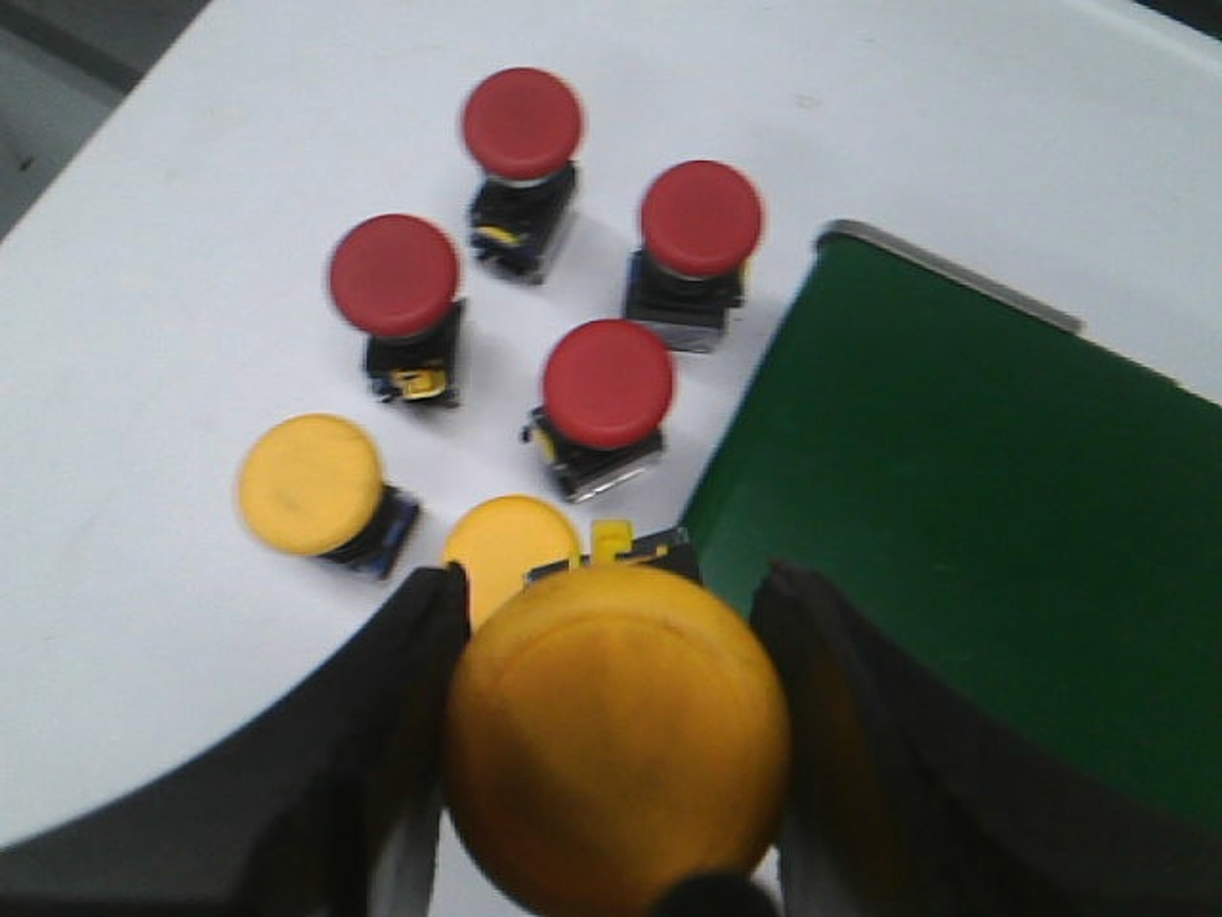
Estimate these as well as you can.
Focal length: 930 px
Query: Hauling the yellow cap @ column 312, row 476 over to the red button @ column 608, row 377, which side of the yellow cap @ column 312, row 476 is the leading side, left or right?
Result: right
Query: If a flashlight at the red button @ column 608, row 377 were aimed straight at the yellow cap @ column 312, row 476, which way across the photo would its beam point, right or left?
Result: left
